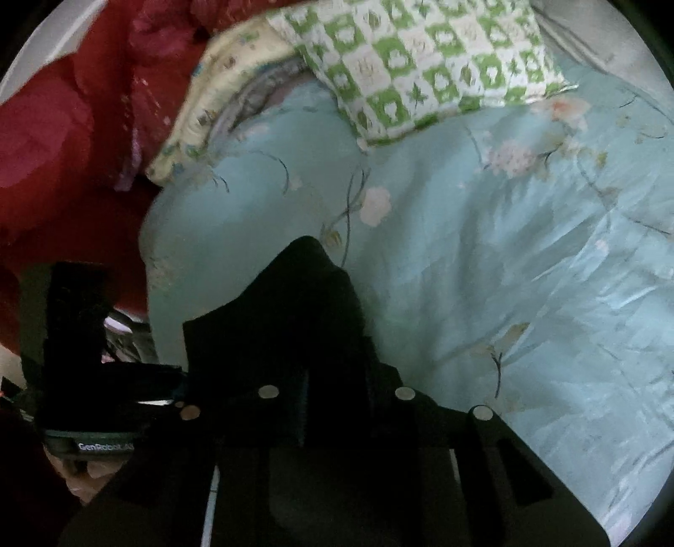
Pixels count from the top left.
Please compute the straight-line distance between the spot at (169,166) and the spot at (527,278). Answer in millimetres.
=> around 451 millimeters
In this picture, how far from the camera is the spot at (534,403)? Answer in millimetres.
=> around 99 millimeters
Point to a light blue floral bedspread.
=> (485,274)
